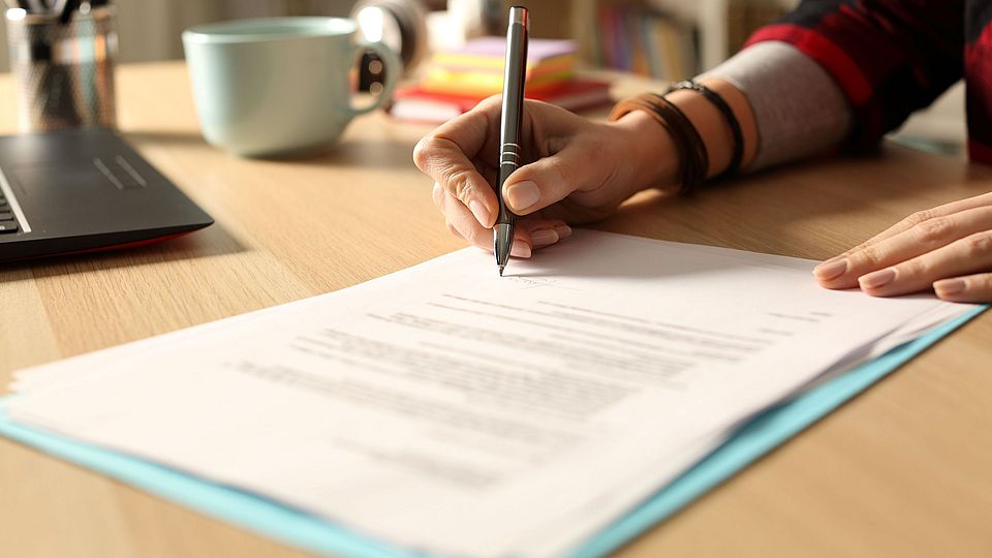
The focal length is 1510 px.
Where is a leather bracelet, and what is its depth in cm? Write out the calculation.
Pixel: (678, 133)
Opposite edges: (639, 95), (705, 178)
Size in pixels = √((705 - 639)² + (178 - 95)²) = 106 px
Real size ≈ 5.9 cm
Distance = focal length · real size / size in pixels = 1510 · 5.9 / 106 = 84.0 cm
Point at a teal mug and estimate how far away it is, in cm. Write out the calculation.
Pixel: (280, 82)
Opposite edges: (193, 88), (400, 71)
Size in pixels = √((400 - 193)² + (88 - 71)²) = 208 px
Real size ≈ 12.9 cm
Distance = focal length · real size / size in pixels = 1510 · 12.9 / 208 = 93.6 cm
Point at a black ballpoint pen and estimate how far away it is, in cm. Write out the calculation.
Pixel: (509, 128)
Opposite edges: (501, 275), (518, 6)
Size in pixels = √((518 - 501)² + (275 - 6)²) = 270 px
Real size ≈ 13.1 cm
Distance = focal length · real size / size in pixels = 1510 · 13.1 / 270 = 73.3 cm
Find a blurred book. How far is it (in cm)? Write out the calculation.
Pixel: (462, 104)
Opposite edges: (390, 109), (609, 92)
Size in pixels = √((609 - 390)² + (109 - 92)²) = 220 px
Real size ≈ 15.8 cm
Distance = focal length · real size / size in pixels = 1510 · 15.8 / 220 = 108.4 cm
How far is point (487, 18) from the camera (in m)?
1.253
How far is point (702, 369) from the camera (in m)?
0.604
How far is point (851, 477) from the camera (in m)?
0.557
